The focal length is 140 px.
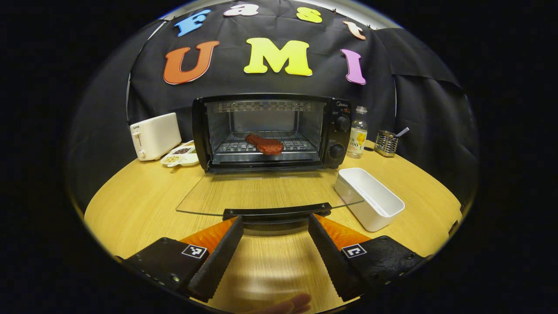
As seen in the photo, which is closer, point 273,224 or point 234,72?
point 273,224

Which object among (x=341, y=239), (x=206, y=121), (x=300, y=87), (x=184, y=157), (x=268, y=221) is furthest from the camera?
(x=300, y=87)

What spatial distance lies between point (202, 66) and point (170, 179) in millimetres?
587

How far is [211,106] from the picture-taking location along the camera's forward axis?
0.795ft

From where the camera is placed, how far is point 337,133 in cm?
26.9

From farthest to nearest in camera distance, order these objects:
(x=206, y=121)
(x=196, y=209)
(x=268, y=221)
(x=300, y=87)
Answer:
1. (x=300, y=87)
2. (x=206, y=121)
3. (x=196, y=209)
4. (x=268, y=221)

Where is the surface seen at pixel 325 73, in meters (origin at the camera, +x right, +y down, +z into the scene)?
(0.254, -0.511, 0.556)

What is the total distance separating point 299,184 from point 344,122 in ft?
0.568

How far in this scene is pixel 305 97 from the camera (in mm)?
233

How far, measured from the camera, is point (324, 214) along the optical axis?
0.166 metres

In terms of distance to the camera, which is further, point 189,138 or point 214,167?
point 189,138

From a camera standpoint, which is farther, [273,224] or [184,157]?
[184,157]

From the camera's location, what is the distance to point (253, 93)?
0.721 feet

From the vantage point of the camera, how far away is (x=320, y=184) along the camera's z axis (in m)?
0.283

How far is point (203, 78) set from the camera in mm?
472

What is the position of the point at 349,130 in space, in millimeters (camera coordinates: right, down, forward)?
(161, -75, 271)

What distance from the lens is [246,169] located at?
0.996 feet

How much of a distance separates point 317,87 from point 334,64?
22.1 cm

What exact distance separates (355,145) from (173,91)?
81.1 centimetres

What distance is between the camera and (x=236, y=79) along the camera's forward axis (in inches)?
20.05

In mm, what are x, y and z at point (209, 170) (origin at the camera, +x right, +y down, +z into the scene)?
(-153, 27, 292)

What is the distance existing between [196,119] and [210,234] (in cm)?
23.3

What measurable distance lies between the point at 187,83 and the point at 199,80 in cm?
6.5
